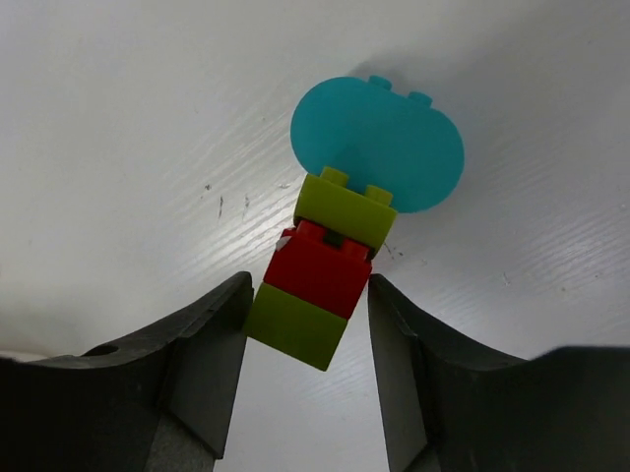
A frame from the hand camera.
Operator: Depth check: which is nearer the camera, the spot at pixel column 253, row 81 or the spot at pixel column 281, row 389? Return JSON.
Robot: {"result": "spot at pixel column 253, row 81"}
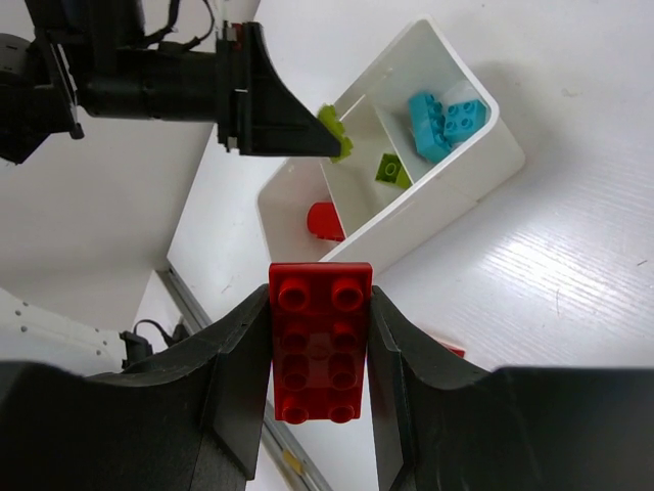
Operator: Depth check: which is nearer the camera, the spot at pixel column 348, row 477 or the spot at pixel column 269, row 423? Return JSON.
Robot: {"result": "spot at pixel column 348, row 477"}
